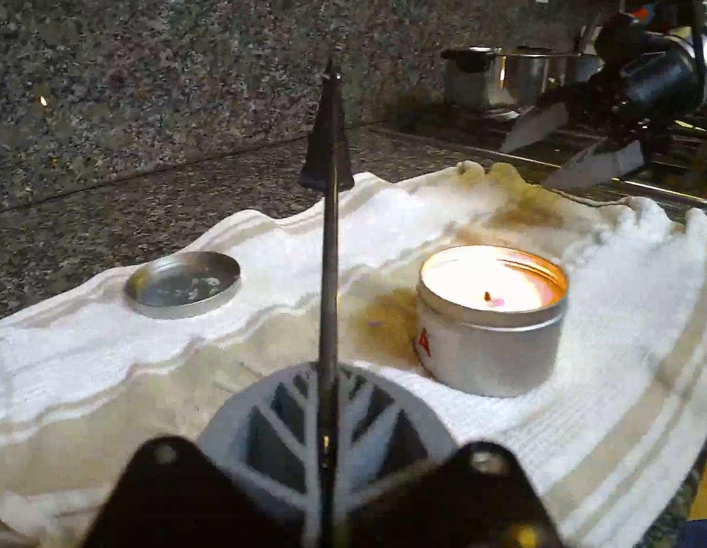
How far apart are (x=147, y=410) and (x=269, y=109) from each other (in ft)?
1.822

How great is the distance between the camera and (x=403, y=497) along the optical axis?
0.068 metres

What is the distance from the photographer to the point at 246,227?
1.282 ft

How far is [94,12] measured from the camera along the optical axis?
0.456m

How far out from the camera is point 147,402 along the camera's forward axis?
0.763 ft

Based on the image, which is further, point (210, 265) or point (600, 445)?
point (210, 265)

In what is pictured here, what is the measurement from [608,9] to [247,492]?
81.94 inches

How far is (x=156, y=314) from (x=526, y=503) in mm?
273

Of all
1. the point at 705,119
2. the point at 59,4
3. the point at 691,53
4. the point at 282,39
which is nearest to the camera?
the point at 691,53

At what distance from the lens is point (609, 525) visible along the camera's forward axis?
17.5 cm

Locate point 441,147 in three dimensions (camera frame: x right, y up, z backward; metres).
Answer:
(0.138, 0.193, -0.697)

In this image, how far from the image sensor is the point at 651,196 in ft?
1.661

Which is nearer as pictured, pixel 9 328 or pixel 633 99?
pixel 9 328

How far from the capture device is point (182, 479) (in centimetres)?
7.0

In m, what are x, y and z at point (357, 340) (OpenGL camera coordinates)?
(0.004, -0.041, -0.283)

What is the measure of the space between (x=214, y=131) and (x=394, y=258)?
1.282ft

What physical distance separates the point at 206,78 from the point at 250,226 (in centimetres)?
31.9

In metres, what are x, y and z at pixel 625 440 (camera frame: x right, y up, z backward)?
(0.129, -0.079, -0.211)

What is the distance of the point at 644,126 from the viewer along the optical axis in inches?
13.51

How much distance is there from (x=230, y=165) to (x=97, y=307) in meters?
0.353

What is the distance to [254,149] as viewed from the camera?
2.231 feet

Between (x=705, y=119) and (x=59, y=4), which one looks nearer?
(x=59, y=4)

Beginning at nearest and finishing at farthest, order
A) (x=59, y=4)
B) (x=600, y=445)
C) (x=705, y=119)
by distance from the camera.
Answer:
(x=600, y=445) < (x=59, y=4) < (x=705, y=119)
